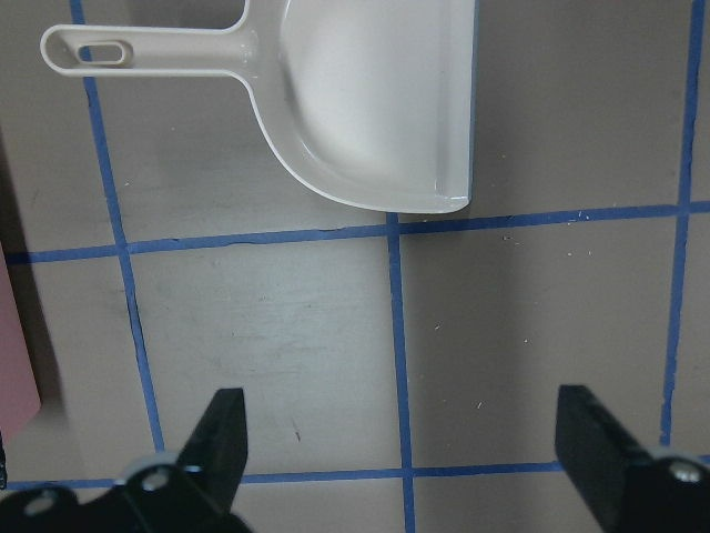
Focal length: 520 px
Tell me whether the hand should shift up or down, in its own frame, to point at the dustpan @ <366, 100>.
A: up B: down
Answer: A
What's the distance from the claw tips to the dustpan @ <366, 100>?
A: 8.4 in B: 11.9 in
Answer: B
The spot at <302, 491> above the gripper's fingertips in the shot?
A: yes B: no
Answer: B
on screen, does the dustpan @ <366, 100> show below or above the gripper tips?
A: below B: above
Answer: B
